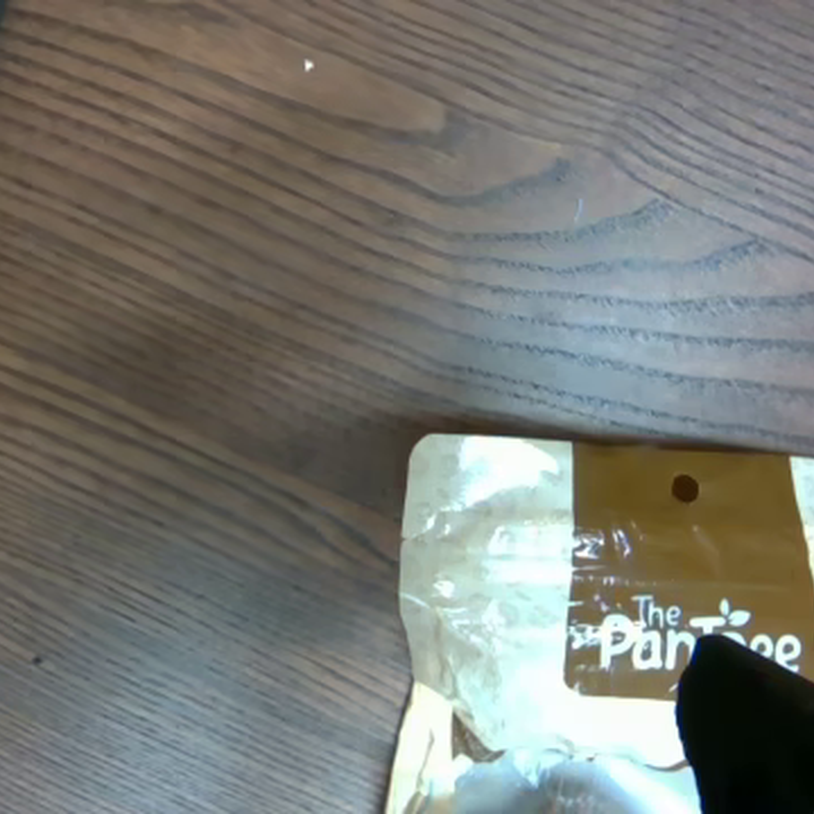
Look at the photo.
sensor-to-brown snack bag at x=595, y=552 distance ... 188 mm
the brown snack bag at x=595, y=552 left or right of hand ... right
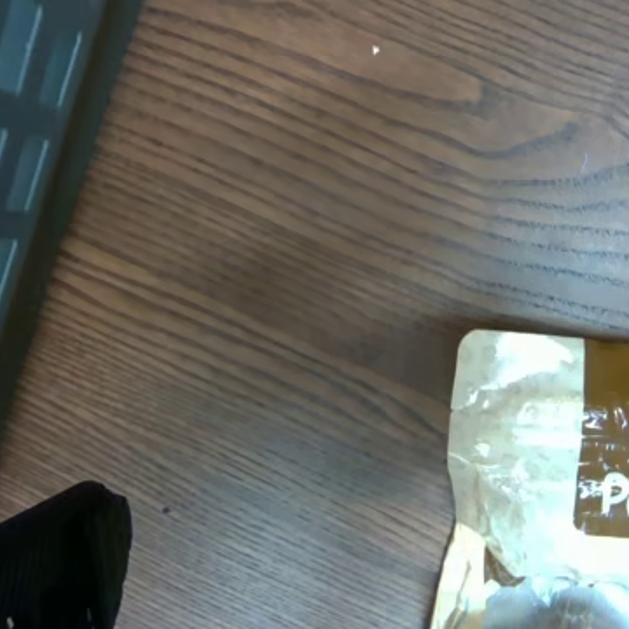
sensor-to-brown snack bag at x=601, y=425 distance ... 188 mm
the brown snack bag at x=601, y=425 left or right of hand ... right
